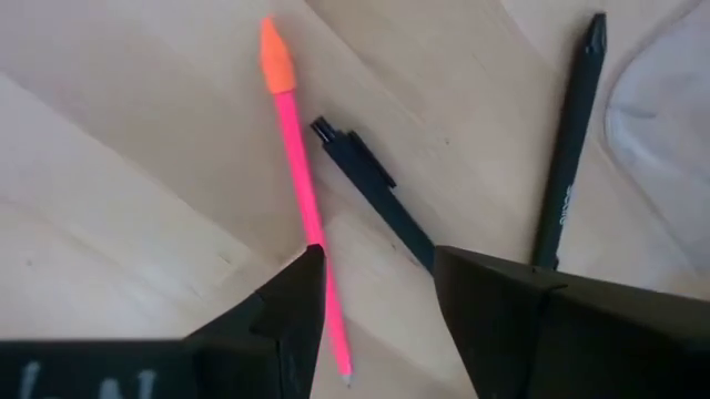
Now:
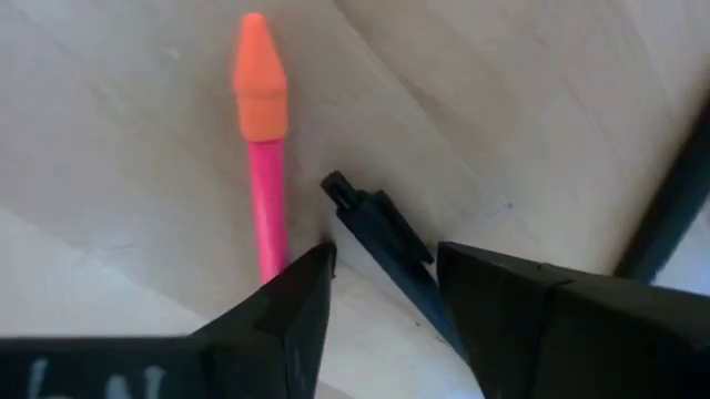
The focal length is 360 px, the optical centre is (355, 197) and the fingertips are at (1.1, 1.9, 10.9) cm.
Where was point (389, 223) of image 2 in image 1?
[360, 155]
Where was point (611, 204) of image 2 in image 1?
[523, 140]
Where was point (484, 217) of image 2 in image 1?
[429, 151]
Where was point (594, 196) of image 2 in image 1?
[507, 134]
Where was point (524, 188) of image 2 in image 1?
[454, 128]
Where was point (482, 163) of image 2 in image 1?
[420, 109]
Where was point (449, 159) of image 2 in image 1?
[397, 106]
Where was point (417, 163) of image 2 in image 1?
[375, 110]
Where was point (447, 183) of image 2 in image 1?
[398, 124]
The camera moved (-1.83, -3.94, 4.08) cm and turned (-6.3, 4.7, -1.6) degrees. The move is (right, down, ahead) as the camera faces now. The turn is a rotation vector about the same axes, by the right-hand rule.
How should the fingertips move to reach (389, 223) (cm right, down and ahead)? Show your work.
Same point in image 1: (360, 155)
Lens distortion: small
Without the rotation = (360, 155) rotated by (6.3, -4.7, 1.6) degrees = (332, 114)
Disparity in y = 114 − 223 = -109 px
Pixels from centre = 114 − 197 = -83 px
Depth = (focal length × move down − pixels from centre × move ahead) / disparity = (360 × (-3.94) − (-83) × 4.08) / (-109) = (-1418.4 − (-338.64)) / (-109) = -1079.76 / (-109) = 9.9 cm
Right of the camera = (x − centre x) × depth / focal length = (389 − 355) × 9.9 / 360 = 0.9 cm
Down from the camera = (y − centre y) × depth / focal length = (223 − 197) × 9.9 / 360 = 0.7 cm
From the fingertips = (right, down, depth) − fingertips = (0.9, 0.7, 9.9) − (1.1, 1.9, 10.9) = (-0.2, -1.2, -1.0) cm
Between the fingers? maybe
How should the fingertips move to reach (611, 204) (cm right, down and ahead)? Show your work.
Same point in image 1: (523, 140)
Lens distortion: small
Without the rotation = (523, 140) rotated by (6.3, -4.7, 1.6) degrees = (494, 106)
Disparity in x = 494 − 611 = -117 px
Pixels from centre = 494 − 355 = 139 px
Depth = (focal length × move right − pixels from centre × move ahead) / disparity = (360 × (-1.83) − 139 × 4.08) / (-117) = (-658.8 − 567.12) / (-117) = -1225.92 / (-117) = 10.5 cm
Right of the camera = (x − centre x) × depth / focal length = (611 − 355) × 10.5 / 360 = 7.5 cm
Down from the camera = (y − centre y) × depth / focal length = (204 − 197) × 10.5 / 360 = 0.2 cm
From the fingertips = (right, down, depth) − fingertips = (7.5, 0.2, 10.5) − (1.1, 1.9, 10.9) = (6.4, -1.7, -0.4) cm
Between the fingers? no
